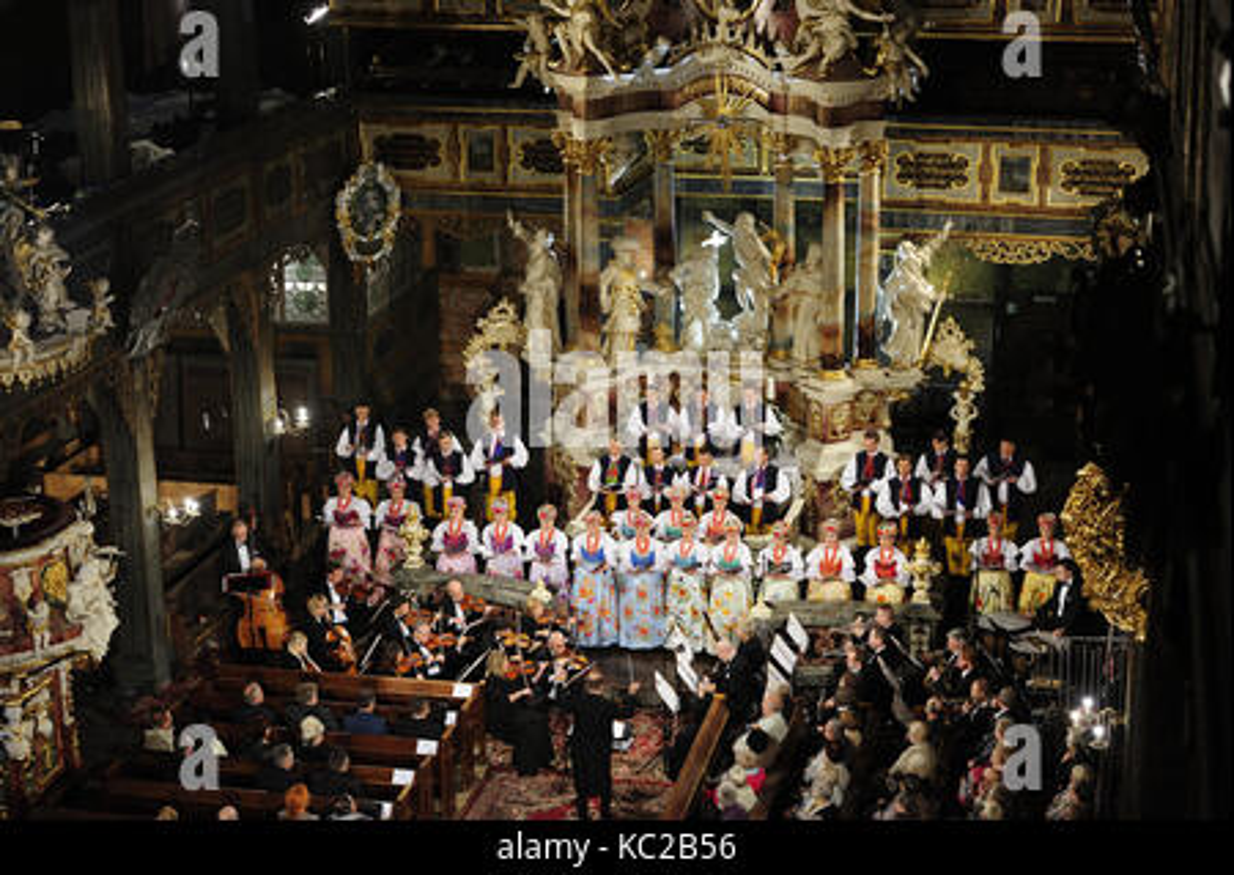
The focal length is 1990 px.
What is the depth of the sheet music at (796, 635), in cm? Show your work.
Opposite edges: (786, 618), (807, 649)
True span ≈ 36.9 cm
Span in the image = √((807 − 786)² + (649 − 618)²) = 37 px
Depth = focal length × true span / span in the image = 1990 × 36.9 / 37 = 1984.6 cm
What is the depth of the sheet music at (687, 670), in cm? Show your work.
Opposite edges: (679, 653), (694, 692)
True span ≈ 39.3 cm
Span in the image = √((694 − 679)² + (692 − 653)²) = 42 px
Depth = focal length × true span / span in the image = 1990 × 39.3 / 42 = 1862.1 cm
